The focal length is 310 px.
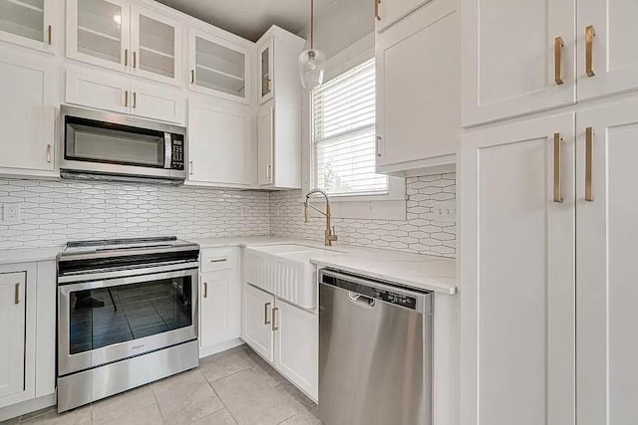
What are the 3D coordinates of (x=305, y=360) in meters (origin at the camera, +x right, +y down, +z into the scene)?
(-0.08, 0.91, 1.88)

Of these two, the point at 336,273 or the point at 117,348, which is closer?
the point at 336,273

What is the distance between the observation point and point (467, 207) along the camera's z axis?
1092 mm

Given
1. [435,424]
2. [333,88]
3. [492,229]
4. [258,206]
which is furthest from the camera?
[258,206]

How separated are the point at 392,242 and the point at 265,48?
2117mm

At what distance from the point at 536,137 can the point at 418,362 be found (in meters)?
0.93

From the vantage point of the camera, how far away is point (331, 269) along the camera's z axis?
169 cm

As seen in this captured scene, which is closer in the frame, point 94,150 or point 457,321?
point 457,321

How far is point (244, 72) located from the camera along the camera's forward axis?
2932 millimetres

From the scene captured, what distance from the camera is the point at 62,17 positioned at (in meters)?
2.06

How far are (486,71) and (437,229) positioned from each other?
1028 millimetres

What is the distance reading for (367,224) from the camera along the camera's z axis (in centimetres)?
235

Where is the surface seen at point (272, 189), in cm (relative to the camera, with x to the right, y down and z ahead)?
(-47, -23, 310)

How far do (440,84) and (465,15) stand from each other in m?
0.36

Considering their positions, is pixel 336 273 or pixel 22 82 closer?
pixel 336 273

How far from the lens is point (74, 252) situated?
1926mm

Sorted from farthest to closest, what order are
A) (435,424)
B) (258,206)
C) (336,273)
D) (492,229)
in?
(258,206)
(336,273)
(435,424)
(492,229)

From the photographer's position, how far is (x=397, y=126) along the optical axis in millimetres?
1658

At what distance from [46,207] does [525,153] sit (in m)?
3.01

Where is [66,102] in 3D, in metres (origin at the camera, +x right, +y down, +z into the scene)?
(-1.73, -0.76, 2.09)

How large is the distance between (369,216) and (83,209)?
7.43 ft

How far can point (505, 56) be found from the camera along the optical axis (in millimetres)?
988

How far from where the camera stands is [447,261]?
1.74 m
